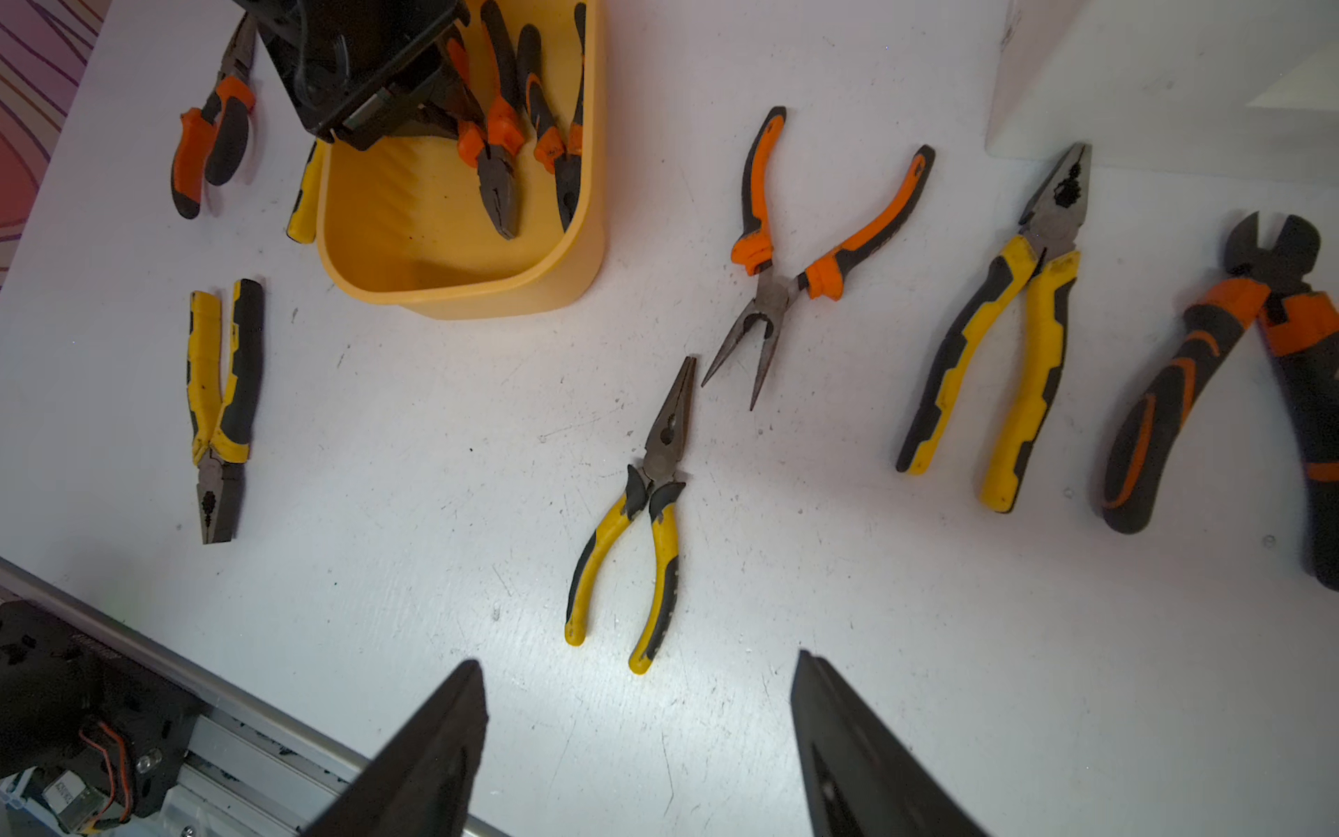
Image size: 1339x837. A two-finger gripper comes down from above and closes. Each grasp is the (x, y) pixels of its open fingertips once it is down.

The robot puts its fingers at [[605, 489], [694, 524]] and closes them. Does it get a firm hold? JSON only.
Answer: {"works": true}

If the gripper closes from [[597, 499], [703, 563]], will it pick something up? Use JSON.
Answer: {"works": true}

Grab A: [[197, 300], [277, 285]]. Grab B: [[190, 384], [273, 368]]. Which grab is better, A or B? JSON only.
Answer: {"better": "B", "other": "off_balance"}

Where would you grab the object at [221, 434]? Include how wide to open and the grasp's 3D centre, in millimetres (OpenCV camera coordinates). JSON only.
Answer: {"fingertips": [[184, 432], [273, 416]], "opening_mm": 79, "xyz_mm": [-307, 4, 338]}

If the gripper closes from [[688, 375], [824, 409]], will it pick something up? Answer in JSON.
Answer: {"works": false, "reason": "off_balance"}

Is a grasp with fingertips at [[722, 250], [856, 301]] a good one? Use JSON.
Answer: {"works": true}

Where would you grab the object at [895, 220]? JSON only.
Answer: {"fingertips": [[723, 238], [865, 292]]}

